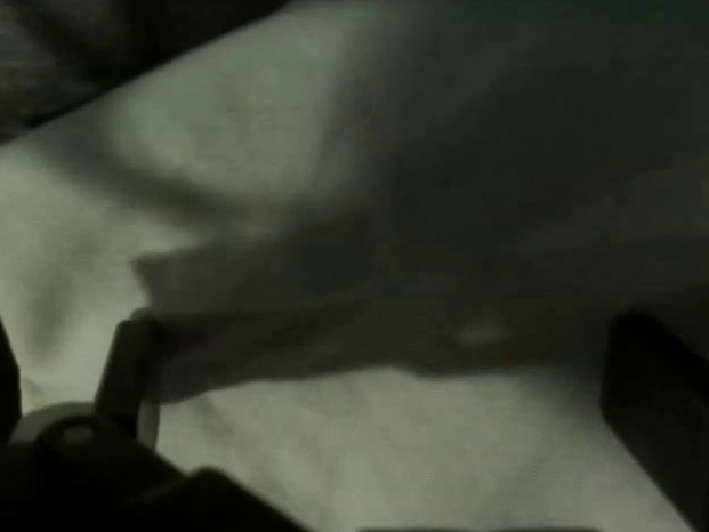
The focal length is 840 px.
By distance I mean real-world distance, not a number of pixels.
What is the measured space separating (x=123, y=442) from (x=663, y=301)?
98mm

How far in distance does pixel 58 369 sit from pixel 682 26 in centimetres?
12.5

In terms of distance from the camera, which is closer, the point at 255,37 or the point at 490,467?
the point at 255,37

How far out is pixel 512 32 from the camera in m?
0.131

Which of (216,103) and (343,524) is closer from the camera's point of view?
(216,103)

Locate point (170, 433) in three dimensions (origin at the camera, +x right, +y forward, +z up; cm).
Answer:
(-3.8, 17.1, -3.5)

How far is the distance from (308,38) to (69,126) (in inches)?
1.73

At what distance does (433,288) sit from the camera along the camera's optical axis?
0.153 m

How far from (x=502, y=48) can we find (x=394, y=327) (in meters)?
0.054

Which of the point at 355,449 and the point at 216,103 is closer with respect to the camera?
the point at 216,103

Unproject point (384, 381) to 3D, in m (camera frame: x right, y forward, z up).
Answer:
(0.005, 0.166, -0.022)

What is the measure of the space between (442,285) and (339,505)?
0.056 meters

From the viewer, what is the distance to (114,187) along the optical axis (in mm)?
143

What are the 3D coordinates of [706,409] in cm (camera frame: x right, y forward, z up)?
(5.3, 13.8, -2.2)

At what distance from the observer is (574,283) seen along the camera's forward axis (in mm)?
155

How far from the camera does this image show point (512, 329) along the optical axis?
0.526 feet

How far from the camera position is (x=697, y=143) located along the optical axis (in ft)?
0.465

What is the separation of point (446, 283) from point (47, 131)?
75 mm

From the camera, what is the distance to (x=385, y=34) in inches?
5.15

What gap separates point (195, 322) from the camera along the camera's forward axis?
0.157 m

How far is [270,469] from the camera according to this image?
17.5cm
